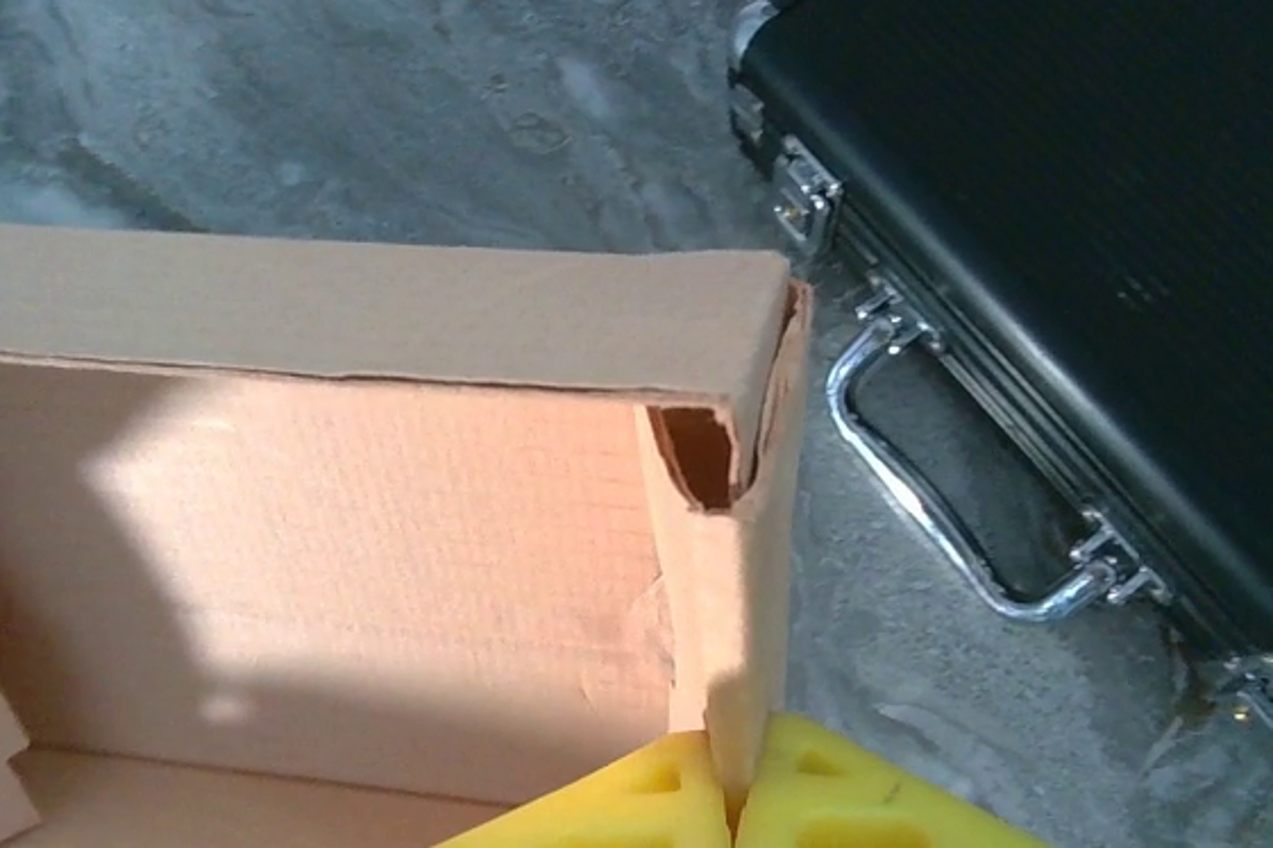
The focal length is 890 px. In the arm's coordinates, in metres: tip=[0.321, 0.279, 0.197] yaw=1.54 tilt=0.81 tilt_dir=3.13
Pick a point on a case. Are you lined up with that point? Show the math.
Case: at (1172, 191)
Going straight down, the gripper lands at: (748, 777)
Offset right in the picture ≈ 0.122 m
Offset up in the picture ≈ 0.149 m
Picture right, in the arm's axes = (cos(yaw), sin(yaw)) = (cos(1.54), sin(1.54)) = (0.031, 1.000)
Picture up, in the arm's axes = (-sin(yaw), cos(yaw)) = (-1.000, 0.031)
Move = offset right · picture right + offset up · picture up = 0.122 · (0.031, 1.000) + 0.149 · (-1.000, 0.031) = (-0.145, 0.127) m
Goal = tip + move = (0.321, 0.279) + (-0.145, 0.127) = (0.176, 0.406) m
Length of the move = √((-0.145)² + 0.127²) = 0.193 m
Lined up (within 0.02 m)? 0.193 ≥ 0.02, so no
